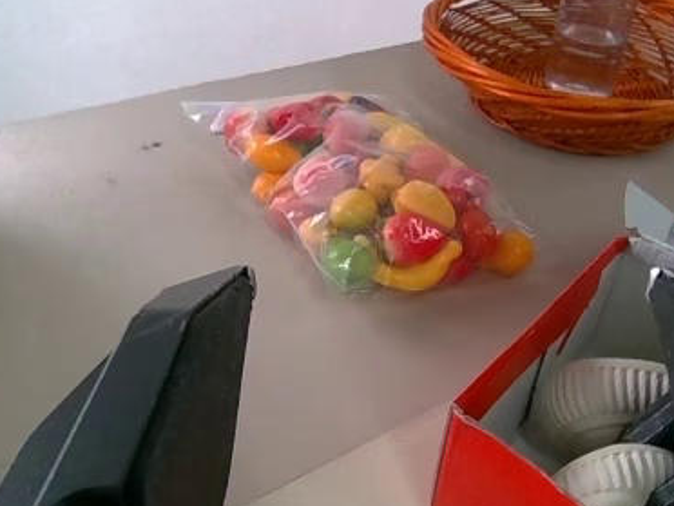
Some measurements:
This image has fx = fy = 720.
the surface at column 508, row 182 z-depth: 44.3 centimeters
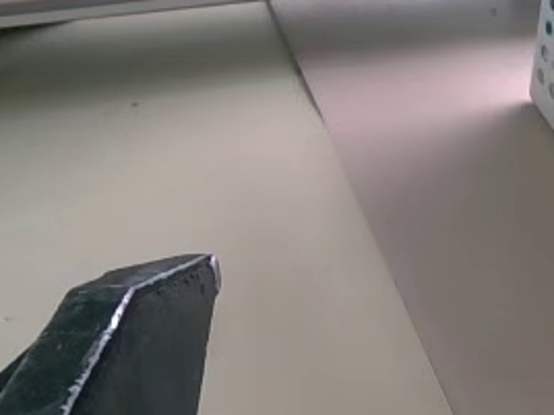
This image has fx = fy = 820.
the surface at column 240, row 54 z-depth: 47.0 centimeters
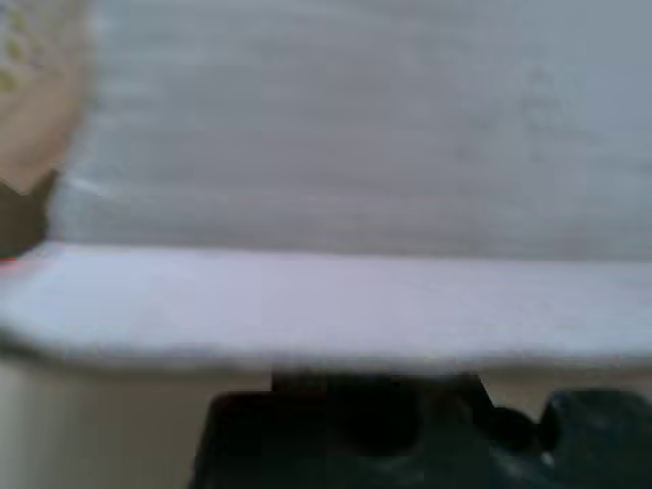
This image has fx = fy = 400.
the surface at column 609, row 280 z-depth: 8.9 centimeters
